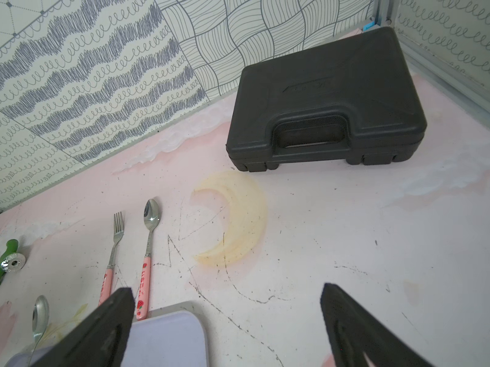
To come in line with the gripper, the fork at column 118, row 219 has to travel across the image to the right.
As the camera sees it, getting the spoon at column 152, row 209 to the fork at column 118, row 219 takes a move of 8.5 centimetres left, 2.5 centimetres down and 4.1 centimetres forward.
